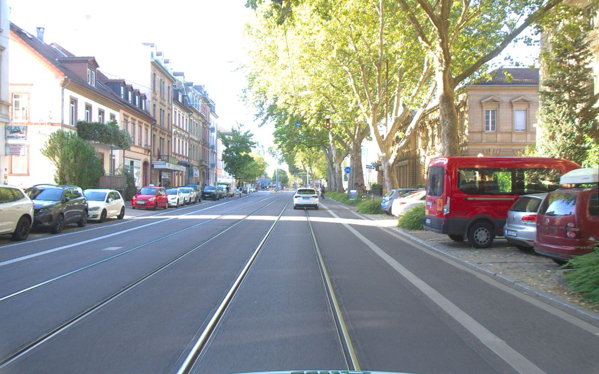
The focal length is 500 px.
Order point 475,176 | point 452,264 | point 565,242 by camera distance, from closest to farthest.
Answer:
point 565,242
point 452,264
point 475,176

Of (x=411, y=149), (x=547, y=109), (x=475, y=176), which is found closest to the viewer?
(x=475, y=176)

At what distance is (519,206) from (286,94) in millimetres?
33814

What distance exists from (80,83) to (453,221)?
31.0m

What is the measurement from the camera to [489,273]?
10.1m

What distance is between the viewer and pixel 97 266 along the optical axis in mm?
9727

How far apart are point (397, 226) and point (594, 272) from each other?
44.6 ft

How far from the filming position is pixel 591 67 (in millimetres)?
24168

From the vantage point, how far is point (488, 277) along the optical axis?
950 cm

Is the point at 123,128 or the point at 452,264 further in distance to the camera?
the point at 123,128

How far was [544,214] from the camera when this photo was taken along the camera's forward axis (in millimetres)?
10660

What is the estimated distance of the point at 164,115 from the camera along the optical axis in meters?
62.0

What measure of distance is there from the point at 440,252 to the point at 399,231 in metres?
6.12

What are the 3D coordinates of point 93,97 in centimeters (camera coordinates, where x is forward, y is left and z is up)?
(3871, 1618, 632)

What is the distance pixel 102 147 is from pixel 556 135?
105 ft

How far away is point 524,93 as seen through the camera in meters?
46.4

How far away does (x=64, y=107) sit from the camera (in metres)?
33.7

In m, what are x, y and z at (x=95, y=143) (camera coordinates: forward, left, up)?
(36.18, 15.02, 2.78)

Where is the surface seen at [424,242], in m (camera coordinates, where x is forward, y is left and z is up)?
(15.65, -3.73, -1.73)

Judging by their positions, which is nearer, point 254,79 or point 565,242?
point 565,242

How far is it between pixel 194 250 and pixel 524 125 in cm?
4199

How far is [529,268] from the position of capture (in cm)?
1040

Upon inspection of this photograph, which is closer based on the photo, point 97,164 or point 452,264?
point 452,264
